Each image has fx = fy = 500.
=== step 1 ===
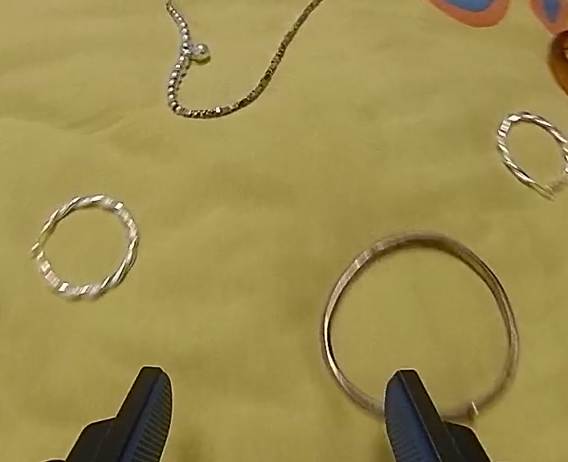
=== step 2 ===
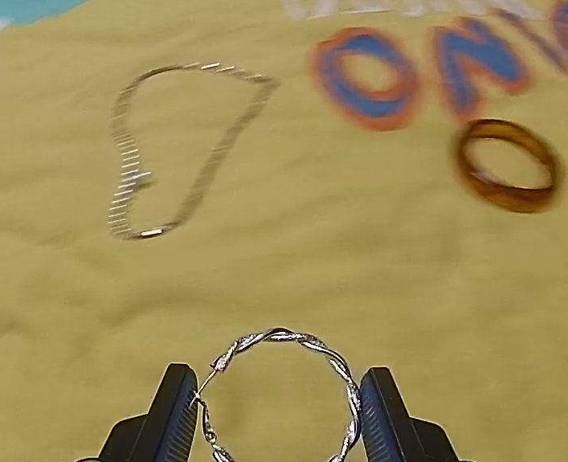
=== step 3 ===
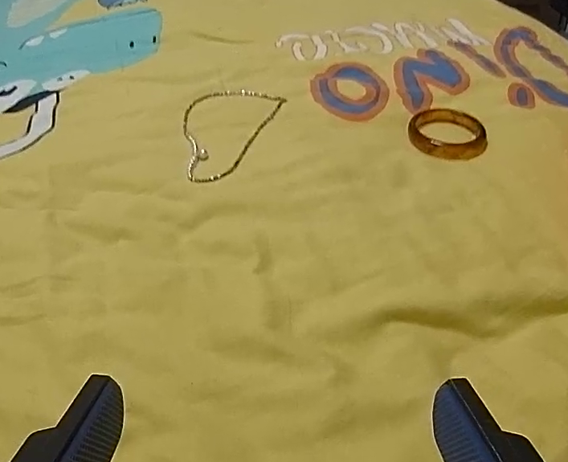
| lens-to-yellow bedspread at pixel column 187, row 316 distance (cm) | 31 |
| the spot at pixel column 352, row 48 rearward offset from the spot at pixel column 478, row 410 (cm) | 49 |
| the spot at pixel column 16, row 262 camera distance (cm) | 36 |
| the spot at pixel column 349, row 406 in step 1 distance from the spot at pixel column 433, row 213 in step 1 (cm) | 8 |
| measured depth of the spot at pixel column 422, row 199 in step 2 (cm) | 27 |
